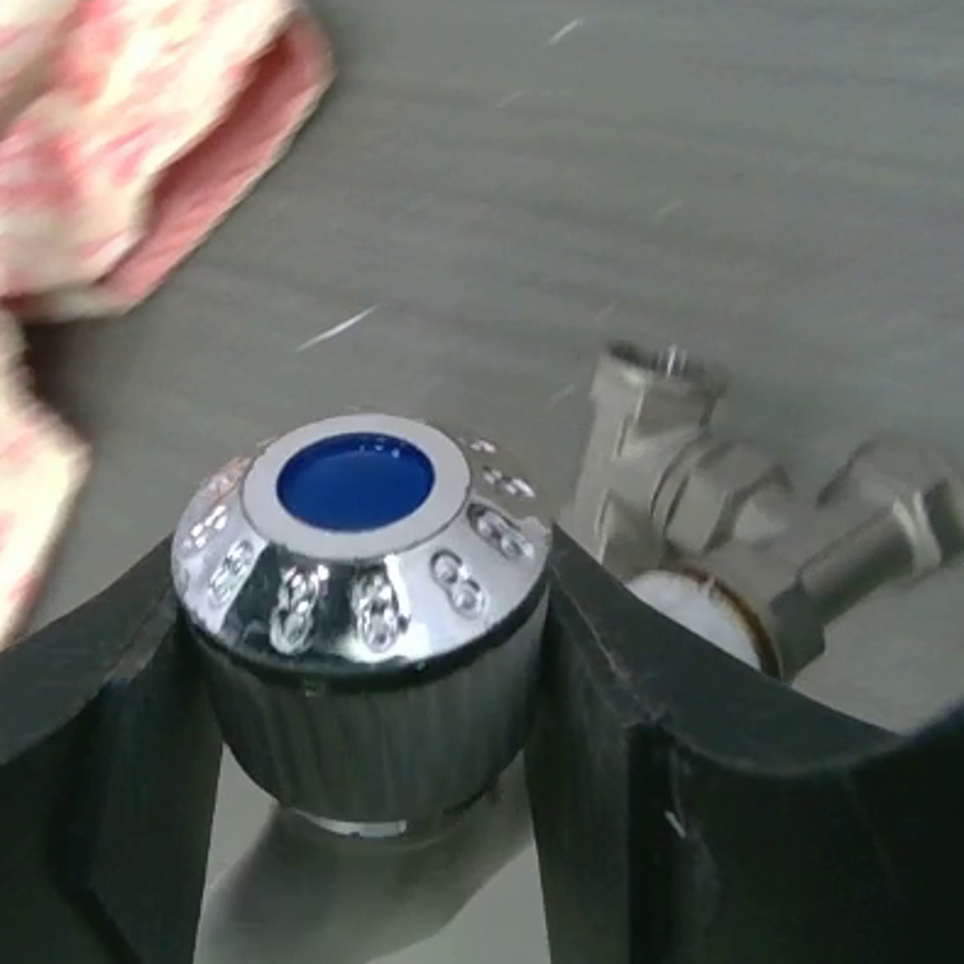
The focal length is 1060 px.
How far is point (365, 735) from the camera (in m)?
0.101
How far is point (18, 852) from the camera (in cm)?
6.5
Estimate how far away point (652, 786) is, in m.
0.073
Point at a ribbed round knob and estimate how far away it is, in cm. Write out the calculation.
Position in the image: (363, 539)
Opposite edges: (341, 820), (371, 415)
Apparent span = √((371 - 341)² + (820 - 415)²) = 406 px
Real span ≈ 4.3 cm
Distance from the camera = focal length × real span / apparent span = 1060 × 4.3 / 406 = 11.2 cm
